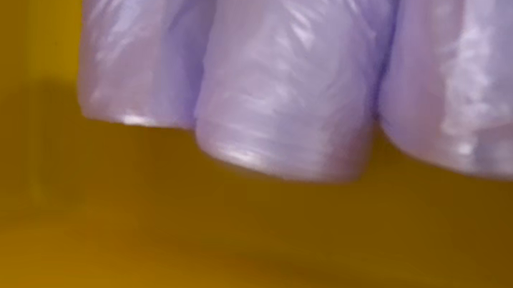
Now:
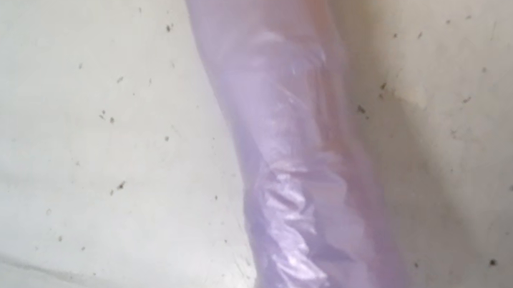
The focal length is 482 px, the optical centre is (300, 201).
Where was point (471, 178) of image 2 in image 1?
out of view
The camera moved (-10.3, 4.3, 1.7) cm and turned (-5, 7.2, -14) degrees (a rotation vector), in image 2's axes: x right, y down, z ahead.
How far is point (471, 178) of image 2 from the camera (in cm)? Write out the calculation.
In image 1: out of view, so can't triangulate
Depth ≈ 12.9 cm
